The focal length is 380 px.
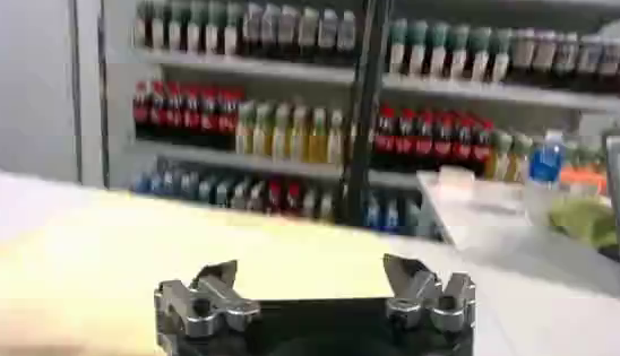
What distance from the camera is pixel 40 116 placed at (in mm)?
2272

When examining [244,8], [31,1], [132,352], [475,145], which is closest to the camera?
[132,352]

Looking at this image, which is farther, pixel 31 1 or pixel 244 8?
pixel 31 1

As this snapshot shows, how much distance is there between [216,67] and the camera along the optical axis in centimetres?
136.4

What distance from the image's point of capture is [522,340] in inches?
14.21

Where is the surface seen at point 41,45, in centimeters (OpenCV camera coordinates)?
(-154.3, -75.8, 212.0)

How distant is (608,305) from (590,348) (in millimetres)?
110

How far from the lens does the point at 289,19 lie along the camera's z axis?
129.7 cm

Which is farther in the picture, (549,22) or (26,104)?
(26,104)

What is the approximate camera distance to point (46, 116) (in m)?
2.267

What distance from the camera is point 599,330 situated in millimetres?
393

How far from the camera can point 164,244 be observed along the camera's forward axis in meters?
0.419

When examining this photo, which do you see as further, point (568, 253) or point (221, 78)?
point (221, 78)

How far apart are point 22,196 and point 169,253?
22.9 centimetres

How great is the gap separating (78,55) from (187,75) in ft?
3.642

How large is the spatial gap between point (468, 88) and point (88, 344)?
121.4 centimetres

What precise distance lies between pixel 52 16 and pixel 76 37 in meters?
0.167

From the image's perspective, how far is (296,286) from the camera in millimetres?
392

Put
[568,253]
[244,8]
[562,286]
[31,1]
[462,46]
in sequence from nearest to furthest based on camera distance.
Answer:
[562,286], [568,253], [462,46], [244,8], [31,1]

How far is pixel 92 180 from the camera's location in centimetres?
237.7

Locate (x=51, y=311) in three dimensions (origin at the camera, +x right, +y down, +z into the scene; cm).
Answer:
(-22.0, 11.3, 30.8)

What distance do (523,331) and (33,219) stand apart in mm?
549

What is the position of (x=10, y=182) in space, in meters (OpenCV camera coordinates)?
(-0.410, 0.006, 0.500)
